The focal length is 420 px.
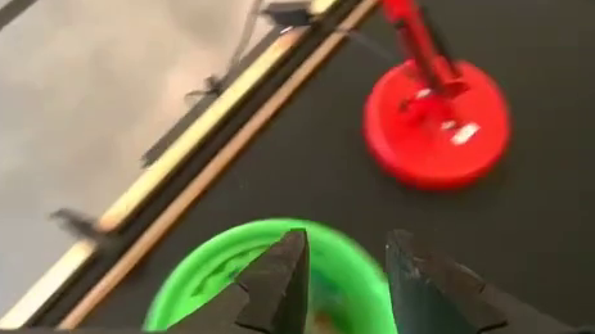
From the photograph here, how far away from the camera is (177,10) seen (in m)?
1.599

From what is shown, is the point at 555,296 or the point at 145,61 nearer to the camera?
the point at 555,296

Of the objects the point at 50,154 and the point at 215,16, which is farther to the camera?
the point at 215,16

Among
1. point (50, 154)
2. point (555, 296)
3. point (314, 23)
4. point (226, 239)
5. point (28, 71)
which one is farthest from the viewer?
point (28, 71)

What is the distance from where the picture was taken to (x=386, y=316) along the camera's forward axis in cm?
26.6

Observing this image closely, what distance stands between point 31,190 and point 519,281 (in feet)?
4.786

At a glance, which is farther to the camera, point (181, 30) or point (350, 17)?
point (181, 30)

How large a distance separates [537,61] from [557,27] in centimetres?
5.6

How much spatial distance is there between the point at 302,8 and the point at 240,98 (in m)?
0.125

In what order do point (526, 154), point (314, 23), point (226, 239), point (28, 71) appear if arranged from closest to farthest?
point (226, 239) < point (526, 154) < point (314, 23) < point (28, 71)

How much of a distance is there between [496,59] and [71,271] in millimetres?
508

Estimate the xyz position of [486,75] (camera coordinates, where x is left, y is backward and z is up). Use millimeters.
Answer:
(-218, -472, 106)

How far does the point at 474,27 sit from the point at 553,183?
20.4 cm

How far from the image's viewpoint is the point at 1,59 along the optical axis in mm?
1550

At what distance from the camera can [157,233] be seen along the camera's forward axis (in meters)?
0.425

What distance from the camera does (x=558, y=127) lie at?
44.7cm

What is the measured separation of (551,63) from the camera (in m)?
0.473

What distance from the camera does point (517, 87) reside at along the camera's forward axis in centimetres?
46.5

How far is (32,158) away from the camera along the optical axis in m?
1.413

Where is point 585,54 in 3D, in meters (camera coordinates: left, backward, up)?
(-0.338, -0.475, 0.132)

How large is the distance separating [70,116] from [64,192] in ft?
0.901

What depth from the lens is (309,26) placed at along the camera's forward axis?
1.592 ft

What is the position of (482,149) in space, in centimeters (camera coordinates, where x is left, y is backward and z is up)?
(-18.8, -41.5, 1.7)
